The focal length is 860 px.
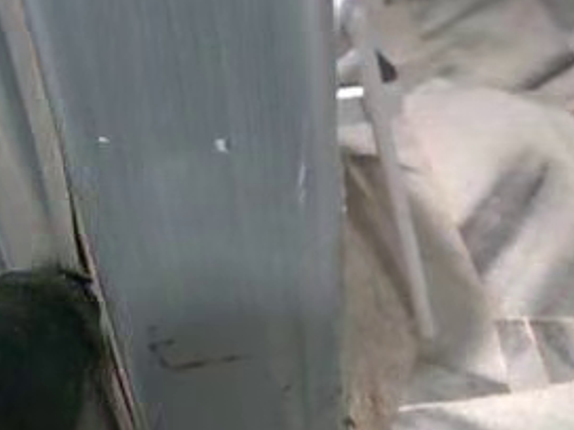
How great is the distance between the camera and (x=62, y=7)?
0.250 feet

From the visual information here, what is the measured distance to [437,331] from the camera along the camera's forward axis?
1101mm

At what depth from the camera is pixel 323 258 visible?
0.11 metres

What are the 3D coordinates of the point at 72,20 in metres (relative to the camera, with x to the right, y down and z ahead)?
(-0.019, -0.017, 0.077)

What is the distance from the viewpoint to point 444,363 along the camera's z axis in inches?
41.63

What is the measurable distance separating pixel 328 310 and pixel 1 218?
45mm

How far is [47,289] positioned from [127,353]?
0.047 ft

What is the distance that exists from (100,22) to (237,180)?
24 mm

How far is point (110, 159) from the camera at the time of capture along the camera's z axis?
86 millimetres

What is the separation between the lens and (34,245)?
0.09m

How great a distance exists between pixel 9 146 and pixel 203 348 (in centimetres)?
3.3

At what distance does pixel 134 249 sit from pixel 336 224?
0.03m

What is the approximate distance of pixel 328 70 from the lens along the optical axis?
0.10 meters

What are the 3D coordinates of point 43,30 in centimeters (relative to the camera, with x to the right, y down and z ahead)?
(-2.1, -1.6, 7.7)

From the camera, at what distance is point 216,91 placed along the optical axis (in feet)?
0.29

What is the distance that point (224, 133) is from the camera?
90 millimetres

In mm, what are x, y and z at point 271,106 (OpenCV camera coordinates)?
(-2, -11, 92)
